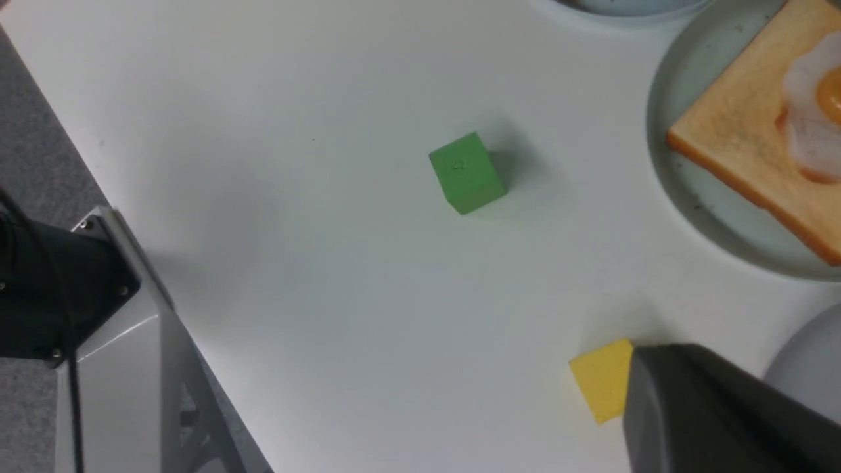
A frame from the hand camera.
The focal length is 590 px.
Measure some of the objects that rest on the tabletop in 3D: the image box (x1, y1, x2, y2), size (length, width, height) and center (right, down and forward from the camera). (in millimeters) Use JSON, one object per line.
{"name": "green block", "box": [430, 133, 507, 215], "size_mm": [40, 34, 35], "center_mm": [33, -38, 388]}

